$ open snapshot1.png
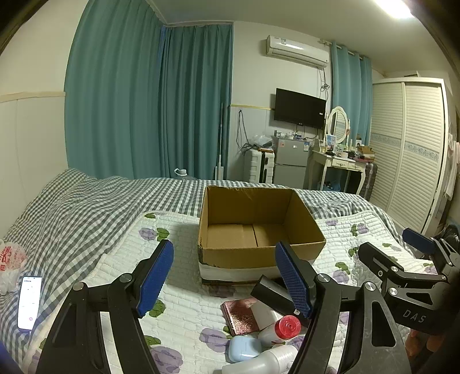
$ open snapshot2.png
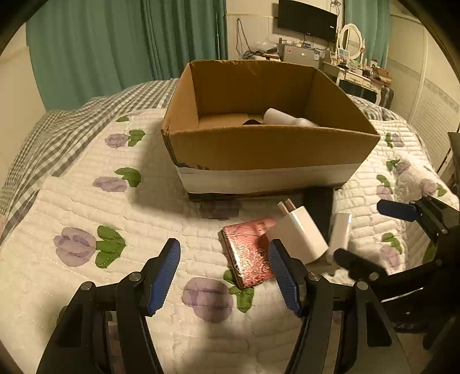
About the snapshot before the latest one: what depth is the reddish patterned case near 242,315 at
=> 24.9 centimetres.
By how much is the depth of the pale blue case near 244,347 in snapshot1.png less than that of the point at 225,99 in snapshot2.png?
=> 9.1 centimetres.
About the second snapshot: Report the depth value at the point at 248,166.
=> 15.2 centimetres.
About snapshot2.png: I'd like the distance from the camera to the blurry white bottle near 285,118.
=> 24.0 centimetres.
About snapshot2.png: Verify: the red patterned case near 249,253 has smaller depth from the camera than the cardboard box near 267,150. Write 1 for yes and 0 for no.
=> 0
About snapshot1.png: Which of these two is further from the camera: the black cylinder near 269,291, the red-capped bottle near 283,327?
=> The black cylinder.
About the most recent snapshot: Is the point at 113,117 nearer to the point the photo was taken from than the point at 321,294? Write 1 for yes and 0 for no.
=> 0
